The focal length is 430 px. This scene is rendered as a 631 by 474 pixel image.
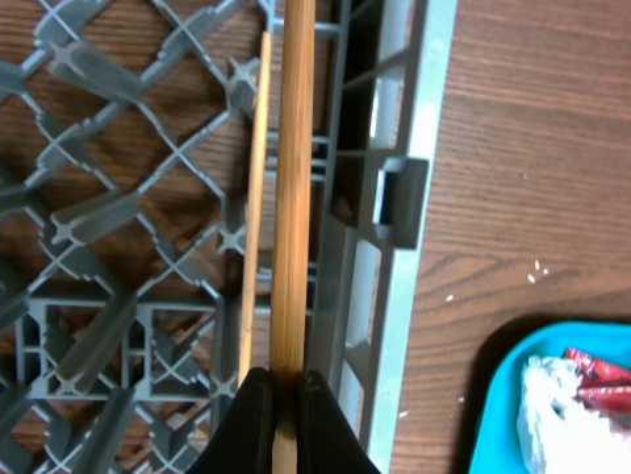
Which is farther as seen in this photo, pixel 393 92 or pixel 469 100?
pixel 469 100

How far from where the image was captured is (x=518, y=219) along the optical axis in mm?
262

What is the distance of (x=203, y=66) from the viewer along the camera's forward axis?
8.22 inches

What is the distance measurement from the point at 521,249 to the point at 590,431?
0.116 metres

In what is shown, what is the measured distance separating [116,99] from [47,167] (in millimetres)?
51

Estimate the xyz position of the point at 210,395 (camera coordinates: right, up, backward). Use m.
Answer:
(-0.057, -0.086, -0.228)

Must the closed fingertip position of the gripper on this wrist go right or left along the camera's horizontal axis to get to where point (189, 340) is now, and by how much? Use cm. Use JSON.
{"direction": "left", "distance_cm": 5.9}

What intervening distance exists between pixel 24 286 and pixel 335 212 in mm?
162

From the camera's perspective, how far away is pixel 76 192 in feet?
0.691

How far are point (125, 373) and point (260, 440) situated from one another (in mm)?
183

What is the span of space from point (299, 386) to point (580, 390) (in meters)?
0.260

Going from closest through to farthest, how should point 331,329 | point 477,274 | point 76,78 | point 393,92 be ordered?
point 76,78 < point 393,92 < point 331,329 < point 477,274

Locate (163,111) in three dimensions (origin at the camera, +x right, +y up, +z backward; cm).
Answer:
(-7.7, 6.3, -21.1)

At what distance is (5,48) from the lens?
19.0cm

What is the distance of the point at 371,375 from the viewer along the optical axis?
0.153m

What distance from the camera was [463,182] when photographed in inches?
9.91

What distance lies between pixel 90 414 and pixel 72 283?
2.91 inches

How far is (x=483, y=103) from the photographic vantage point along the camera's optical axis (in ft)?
0.804

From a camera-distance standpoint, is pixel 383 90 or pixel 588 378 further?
pixel 588 378

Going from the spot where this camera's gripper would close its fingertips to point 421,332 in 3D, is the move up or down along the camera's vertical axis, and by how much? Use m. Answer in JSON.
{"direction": "down", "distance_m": 0.024}

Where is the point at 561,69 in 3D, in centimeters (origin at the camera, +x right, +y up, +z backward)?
(13.9, 9.5, -25.0)

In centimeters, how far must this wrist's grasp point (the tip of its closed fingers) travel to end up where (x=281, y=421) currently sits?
1.0

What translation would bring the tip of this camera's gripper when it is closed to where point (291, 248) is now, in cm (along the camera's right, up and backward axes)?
(0.3, 3.2, 0.8)

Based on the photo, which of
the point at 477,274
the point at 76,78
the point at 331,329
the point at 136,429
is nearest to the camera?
the point at 76,78

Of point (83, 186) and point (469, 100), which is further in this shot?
point (469, 100)

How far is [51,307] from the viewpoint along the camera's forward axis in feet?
0.682

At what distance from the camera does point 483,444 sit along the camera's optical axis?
0.277 meters
